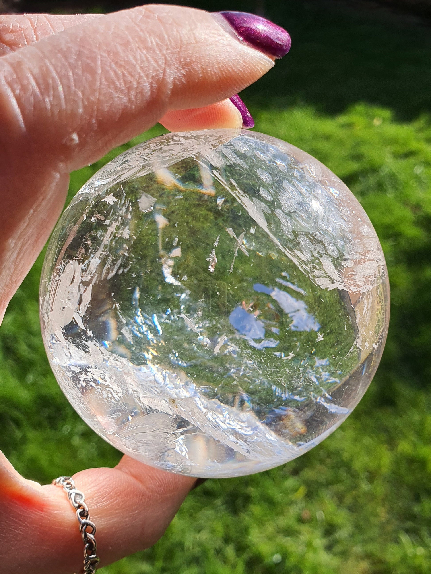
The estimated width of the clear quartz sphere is 0.066 m.
